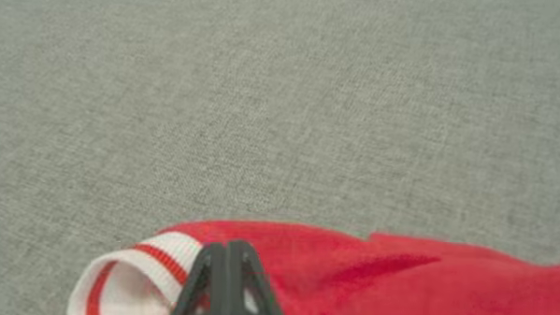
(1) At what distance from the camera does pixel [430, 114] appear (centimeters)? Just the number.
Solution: 17.2
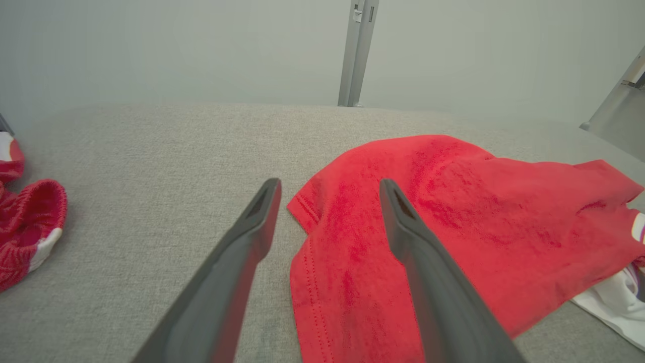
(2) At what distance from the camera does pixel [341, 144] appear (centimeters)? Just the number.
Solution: 31.4
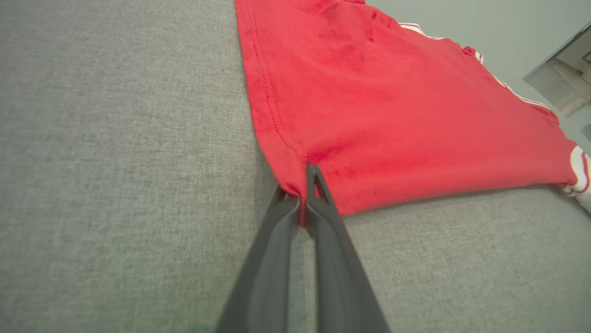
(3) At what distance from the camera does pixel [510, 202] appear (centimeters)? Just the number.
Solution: 17.7
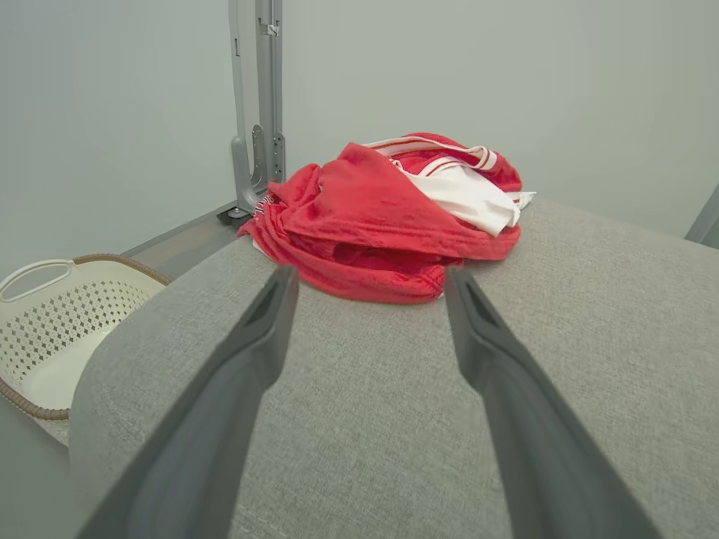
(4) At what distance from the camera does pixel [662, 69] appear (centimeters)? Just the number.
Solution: 53.9
